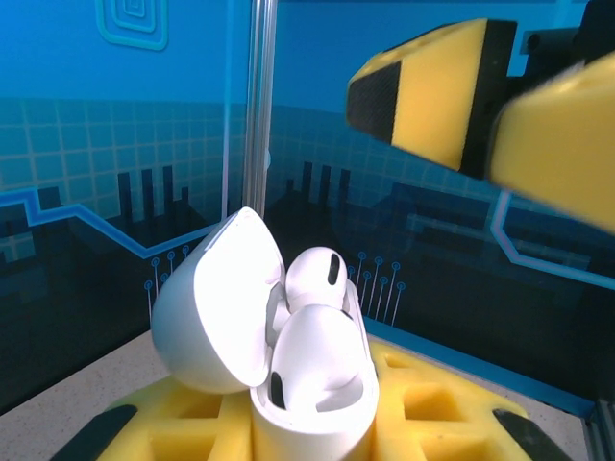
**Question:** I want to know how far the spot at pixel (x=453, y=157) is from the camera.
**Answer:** roughly 152 millimetres

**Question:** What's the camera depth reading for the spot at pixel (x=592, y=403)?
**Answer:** roughly 635 millimetres

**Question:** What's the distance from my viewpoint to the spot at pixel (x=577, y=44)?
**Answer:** roughly 127 millimetres

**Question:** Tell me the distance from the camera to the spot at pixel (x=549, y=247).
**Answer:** roughly 611 millimetres

